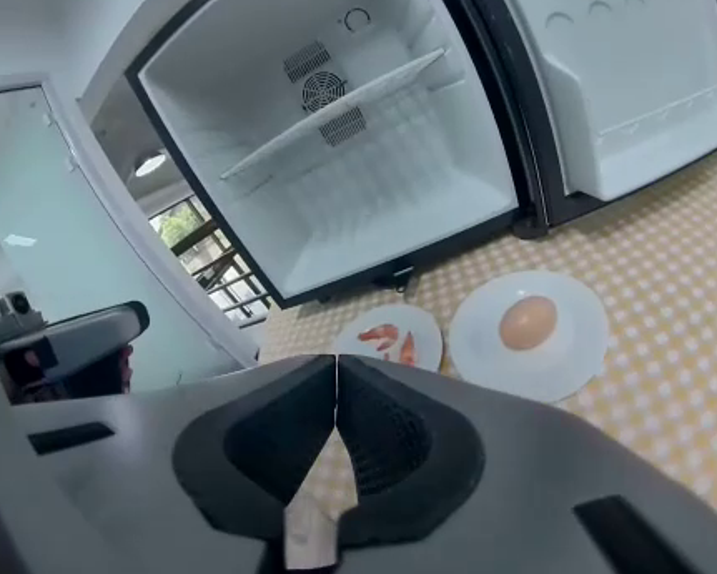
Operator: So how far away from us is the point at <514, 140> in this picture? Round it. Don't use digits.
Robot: Twenty-four centimetres.
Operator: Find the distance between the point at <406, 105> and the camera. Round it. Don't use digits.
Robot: Thirty-nine centimetres.
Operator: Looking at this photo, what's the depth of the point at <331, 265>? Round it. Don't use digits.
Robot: Forty-one centimetres.
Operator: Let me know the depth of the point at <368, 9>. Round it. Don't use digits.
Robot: Twenty-eight centimetres.
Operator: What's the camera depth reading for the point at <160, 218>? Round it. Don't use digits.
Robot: Three hundred nine centimetres.
